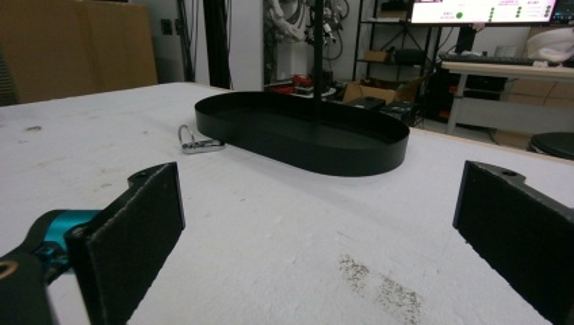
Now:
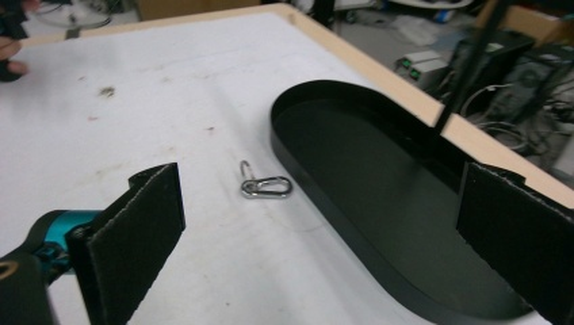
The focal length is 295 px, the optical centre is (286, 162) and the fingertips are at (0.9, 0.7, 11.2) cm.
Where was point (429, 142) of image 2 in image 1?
[316, 111]
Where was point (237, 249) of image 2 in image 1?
[189, 175]
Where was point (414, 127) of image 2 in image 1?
[301, 105]
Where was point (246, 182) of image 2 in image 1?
[185, 144]
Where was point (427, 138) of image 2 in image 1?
[313, 109]
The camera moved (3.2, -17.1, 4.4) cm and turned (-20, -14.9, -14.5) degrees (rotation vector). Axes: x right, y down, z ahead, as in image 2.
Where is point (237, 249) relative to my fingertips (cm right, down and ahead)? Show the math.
In image 1: (189, 175)
Lens distortion: small
With the camera's turn undone = (189, 175) rotated by (20, 14.9, 14.5) degrees = (279, 56)
Shift in y = 56 - 249 = -193 px
Pixels from centre = 56 - 162 = -106 px
Depth = (focal length × move down - pixels from centre × move ahead) / shift = (295 × (-17.1) - (-106) × 4.4) / (-193) = (-5044.5 - (-466.4)) / (-193) = -4578.1 / (-193) = 23.7 cm
Right of the camera = (x - centre x) × depth / focal length = (237 - 286) × 23.7 / 295 = -3.9 cm
Down from the camera = (y - centre y) × depth / focal length = (249 - 162) × 23.7 / 295 = 7.0 cm
From the fingertips = (right, down, depth) - fingertips = (-3.9, 7.0, 23.7) - (0.9, 0.7, 11.2) = (-4.8, 6.3, 12.5) cm
Between the fingers? no
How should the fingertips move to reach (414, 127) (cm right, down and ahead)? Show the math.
In image 1: (301, 105)
Lens distortion: small
With the camera's turn undone = (301, 105) rotated by (20, 14.9, 14.5) degrees = (421, -3)
Shift in y = -3 - 127 = -130 px
Pixels from centre = -3 - 162 = -165 px
Depth = (focal length × move down - pixels from centre × move ahead) / shift = (295 × (-17.1) - (-165) × 4.4) / (-130) = (-5044.5 - (-726)) / (-130) = -4318.5 / (-130) = 33.2 cm
Right of the camera ≈ 14.5 cm
Down from the camera ≈ -3.8 cm
From the fingertips = (right, down, depth) - fingertips = (14.5, -3.8, 33.2) - (0.9, 0.7, 11.2) = (13.6, -4.5, 22.0) cm
Between the fingers? no
